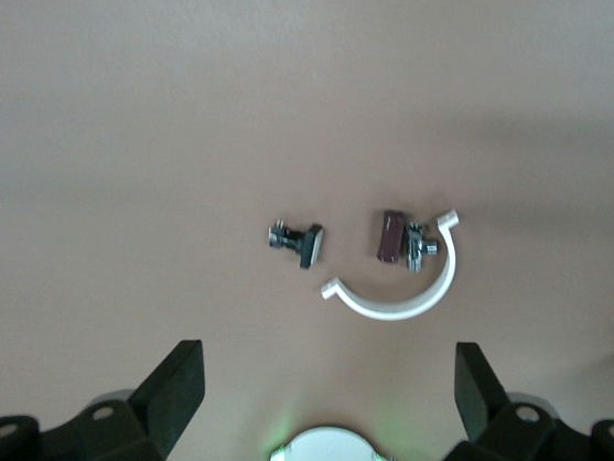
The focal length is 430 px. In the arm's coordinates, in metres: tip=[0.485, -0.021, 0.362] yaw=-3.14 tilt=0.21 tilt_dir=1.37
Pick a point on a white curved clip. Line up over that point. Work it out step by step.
White curved clip: pixel (417, 304)
Spot straight below the gripper: (360, 168)
Gap right in the picture ~ 0.072 m
Gap up in the picture ~ -0.178 m
Picture right, in the arm's axes = (cos(yaw), sin(yaw)) = (cos(-3.14), sin(-3.14)) = (-1.000, -0.002)
Picture up, in the arm's axes = (-sin(yaw), cos(yaw)) = (0.002, -1.000)
Move = gap right * picture right + gap up * picture up = 0.072 * (-1.000, -0.002) + (-0.178) * (0.002, -1.000) = (-0.072, 0.178) m
New position = tip + move = (0.485, -0.021) + (-0.072, 0.178) = (0.413, 0.157) m
Length of the move = sqrt((-0.072)**2 + 0.178**2) = 0.192 m
Lined up before the move (within 0.02 m)? 0.192 >= 0.02, so no
